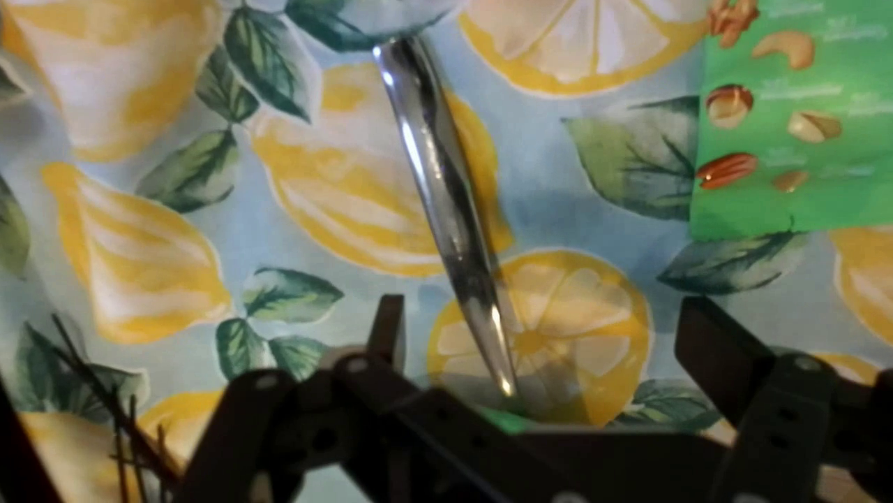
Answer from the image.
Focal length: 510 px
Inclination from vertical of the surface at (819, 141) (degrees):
73 deg
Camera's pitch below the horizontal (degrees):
67 deg
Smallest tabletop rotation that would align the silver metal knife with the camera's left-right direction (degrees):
72 deg
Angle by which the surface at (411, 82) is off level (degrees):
5 deg
